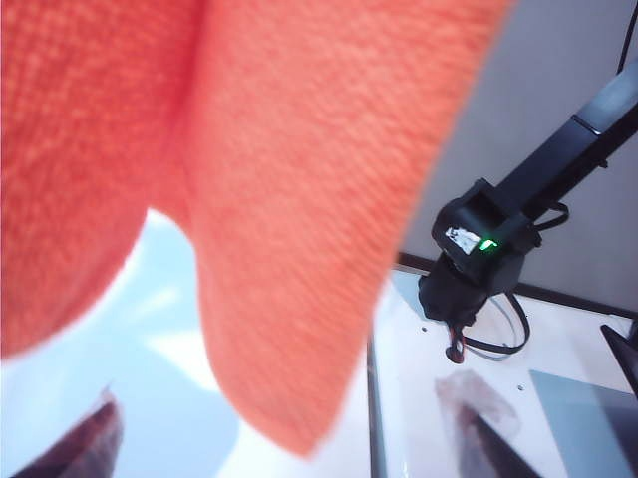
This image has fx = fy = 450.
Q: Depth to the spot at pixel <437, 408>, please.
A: ~15.4 in.
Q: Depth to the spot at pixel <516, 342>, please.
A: ~18.9 in.
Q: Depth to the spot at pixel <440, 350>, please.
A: ~17.4 in.
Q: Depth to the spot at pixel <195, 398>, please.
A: ~12.9 in.
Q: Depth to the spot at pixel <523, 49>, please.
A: ~40.6 in.
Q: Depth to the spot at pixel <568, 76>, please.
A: ~42.1 in.
